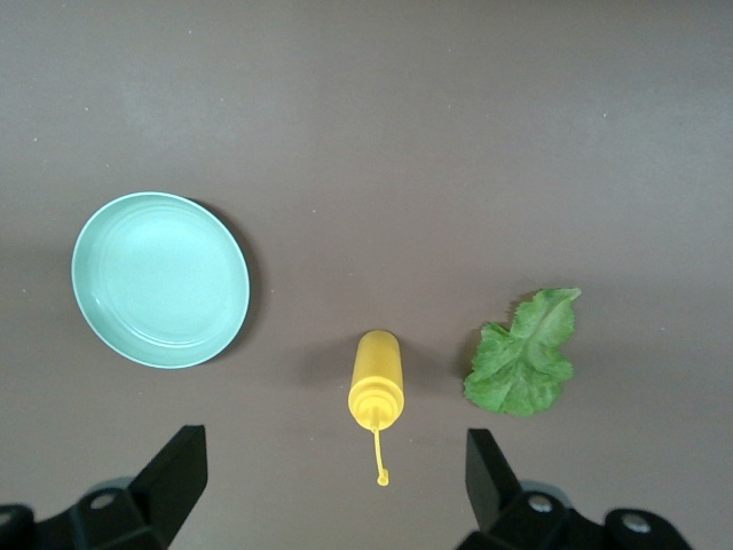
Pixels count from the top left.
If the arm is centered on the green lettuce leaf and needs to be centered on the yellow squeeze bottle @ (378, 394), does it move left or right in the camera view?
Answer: left
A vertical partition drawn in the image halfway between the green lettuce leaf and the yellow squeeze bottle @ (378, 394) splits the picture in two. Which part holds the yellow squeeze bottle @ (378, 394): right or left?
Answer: left
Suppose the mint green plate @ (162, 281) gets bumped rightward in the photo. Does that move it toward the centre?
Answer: yes
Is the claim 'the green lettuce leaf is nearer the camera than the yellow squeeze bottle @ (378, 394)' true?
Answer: no
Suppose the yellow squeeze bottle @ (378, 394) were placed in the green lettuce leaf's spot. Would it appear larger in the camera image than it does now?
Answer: no
